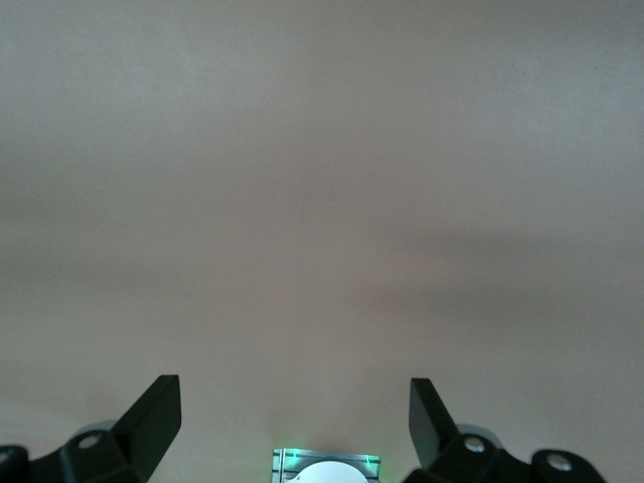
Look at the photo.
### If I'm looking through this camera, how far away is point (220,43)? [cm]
51.5 cm.

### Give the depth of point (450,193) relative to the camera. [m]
0.563 m.

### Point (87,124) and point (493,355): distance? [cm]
71.1 cm.

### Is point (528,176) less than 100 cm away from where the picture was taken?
Yes.

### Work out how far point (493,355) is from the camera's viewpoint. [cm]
63.1 cm.

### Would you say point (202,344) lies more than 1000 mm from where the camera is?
No.

